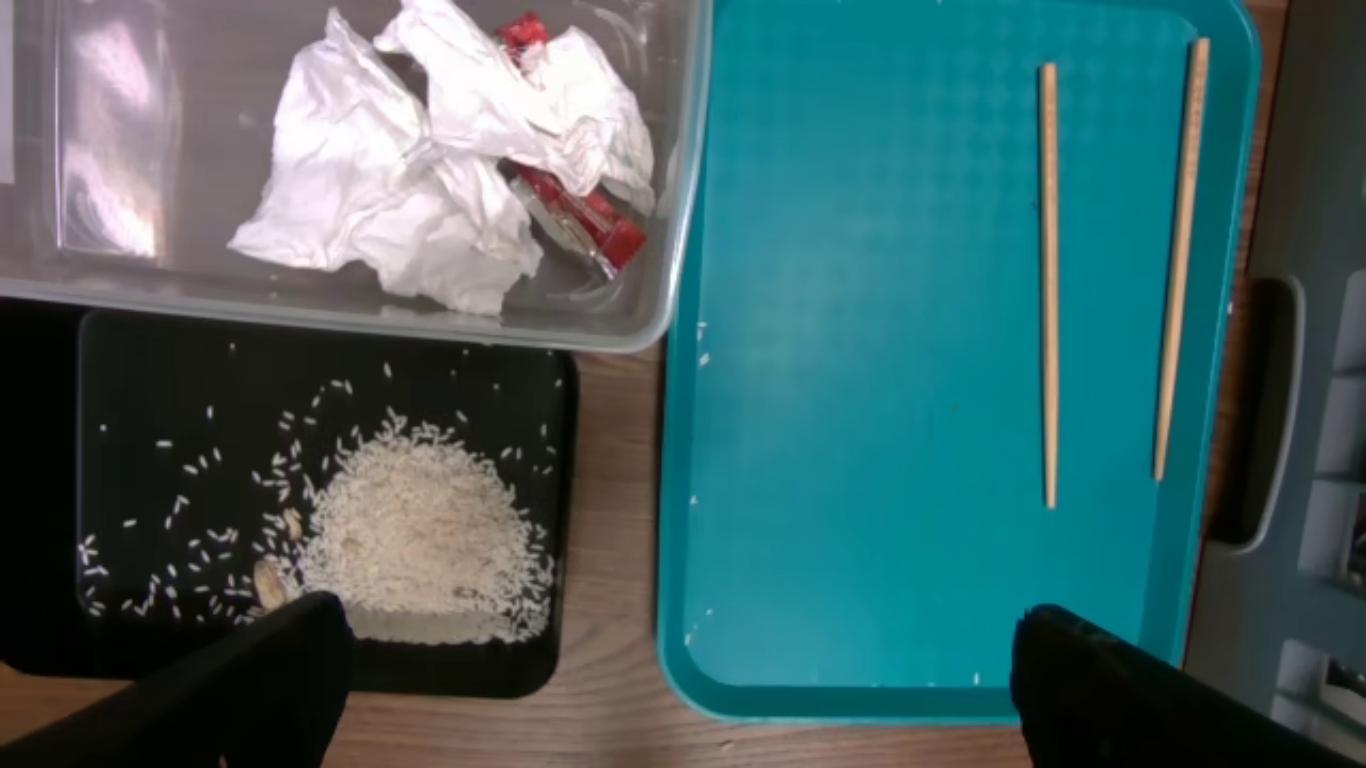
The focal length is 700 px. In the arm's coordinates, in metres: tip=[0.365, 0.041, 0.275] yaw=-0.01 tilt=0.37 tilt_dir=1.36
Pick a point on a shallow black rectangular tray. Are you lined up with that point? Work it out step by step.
Shallow black rectangular tray: pixel (129, 427)
Where the gripper would land: (643, 401)
Error right in the image ≈ -0.267 m
Error up in the image ≈ -0.015 m
Image right, in the arm's axes = (cos(yaw), sin(yaw)) = (cos(-0.01), sin(-0.01)) = (1.000, -0.010)
Image up, in the arm's axes = (-sin(yaw), cos(yaw)) = (0.010, 1.000)
Move = error right × image right + error up × image up = -0.267 × (1.000, -0.010) + (-0.015) × (0.010, 1.000) = (-0.267, -0.012) m
Target = tip + move = (0.365, 0.041) + (-0.267, -0.012) = (0.098, 0.029) m
Distance to move = √((-0.267)² + (-0.012)²) = 0.267 m
Lined up (within 0.02 m)? 0.267 ≥ 0.02, so no
